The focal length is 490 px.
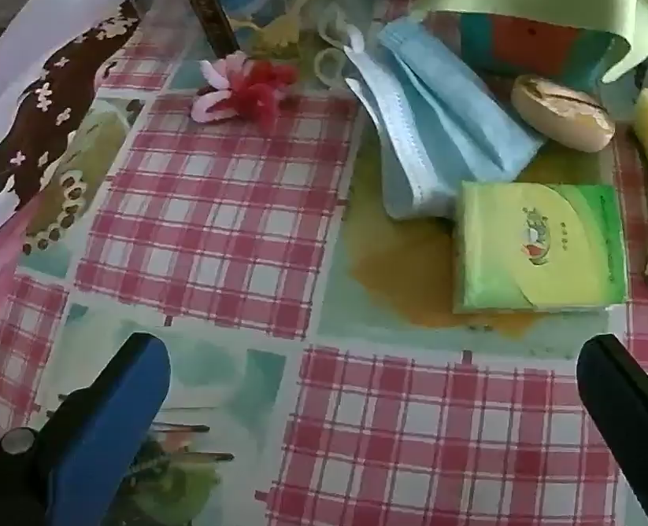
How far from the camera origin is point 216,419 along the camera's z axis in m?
0.179

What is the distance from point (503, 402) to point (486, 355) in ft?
0.062

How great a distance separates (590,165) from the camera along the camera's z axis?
19.2 centimetres

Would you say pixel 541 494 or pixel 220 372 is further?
pixel 220 372

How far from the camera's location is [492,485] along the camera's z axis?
0.487 feet

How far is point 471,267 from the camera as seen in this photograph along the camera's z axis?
0.521 feet

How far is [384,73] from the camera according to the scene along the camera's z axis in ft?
0.640

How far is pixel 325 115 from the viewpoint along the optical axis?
0.230 metres

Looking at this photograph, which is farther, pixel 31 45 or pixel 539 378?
pixel 31 45

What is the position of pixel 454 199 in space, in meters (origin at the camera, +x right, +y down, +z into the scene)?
(0.050, -0.024, 0.180)

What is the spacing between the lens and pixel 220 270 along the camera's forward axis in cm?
20.6

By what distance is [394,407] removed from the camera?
0.169m

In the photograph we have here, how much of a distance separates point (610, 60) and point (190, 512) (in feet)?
0.808

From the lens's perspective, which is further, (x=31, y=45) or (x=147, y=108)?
(x=31, y=45)

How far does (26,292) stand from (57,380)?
0.055 metres

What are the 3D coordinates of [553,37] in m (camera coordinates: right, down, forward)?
(0.099, -0.097, 0.177)

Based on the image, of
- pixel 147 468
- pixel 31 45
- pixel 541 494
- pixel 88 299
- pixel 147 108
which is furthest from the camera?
pixel 31 45

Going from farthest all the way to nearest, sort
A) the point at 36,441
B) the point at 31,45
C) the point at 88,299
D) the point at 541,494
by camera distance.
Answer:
the point at 31,45 → the point at 88,299 → the point at 541,494 → the point at 36,441

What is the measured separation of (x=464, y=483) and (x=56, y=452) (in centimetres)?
13.1

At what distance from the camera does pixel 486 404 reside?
0.533 feet

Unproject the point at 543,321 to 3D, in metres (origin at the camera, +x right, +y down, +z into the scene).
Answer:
(0.083, 0.024, 0.170)

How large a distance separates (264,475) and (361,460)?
0.036 meters

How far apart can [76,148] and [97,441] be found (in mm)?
228
